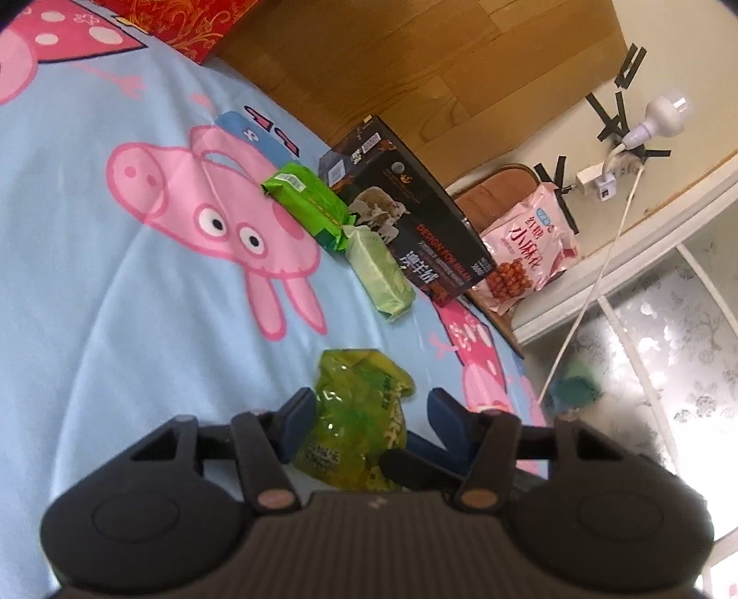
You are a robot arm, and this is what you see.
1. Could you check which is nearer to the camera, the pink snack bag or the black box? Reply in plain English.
The black box sits closer.
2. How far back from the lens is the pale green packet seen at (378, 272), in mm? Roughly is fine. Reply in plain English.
246 mm.
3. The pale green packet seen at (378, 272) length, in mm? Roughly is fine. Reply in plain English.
Best guess, 77 mm.
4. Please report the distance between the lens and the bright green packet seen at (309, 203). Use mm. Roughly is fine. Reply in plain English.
Looks like 223 mm.
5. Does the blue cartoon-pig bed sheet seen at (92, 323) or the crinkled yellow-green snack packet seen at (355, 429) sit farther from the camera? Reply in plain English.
That would be the crinkled yellow-green snack packet.
